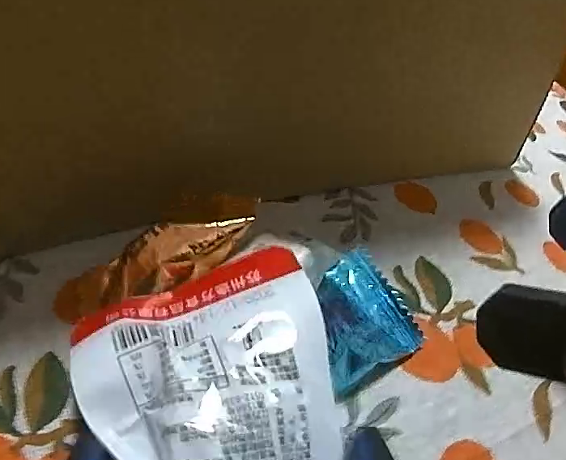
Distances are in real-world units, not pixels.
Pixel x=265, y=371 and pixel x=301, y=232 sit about 9 cm from each other.
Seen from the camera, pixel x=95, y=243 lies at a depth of 17 cm.
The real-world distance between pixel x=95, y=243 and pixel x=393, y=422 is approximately 11 cm.
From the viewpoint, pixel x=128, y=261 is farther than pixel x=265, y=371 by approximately 3 cm.
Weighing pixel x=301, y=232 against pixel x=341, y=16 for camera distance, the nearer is pixel x=341, y=16.
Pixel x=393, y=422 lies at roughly 13 cm from the camera.
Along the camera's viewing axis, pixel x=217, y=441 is 10 cm out.
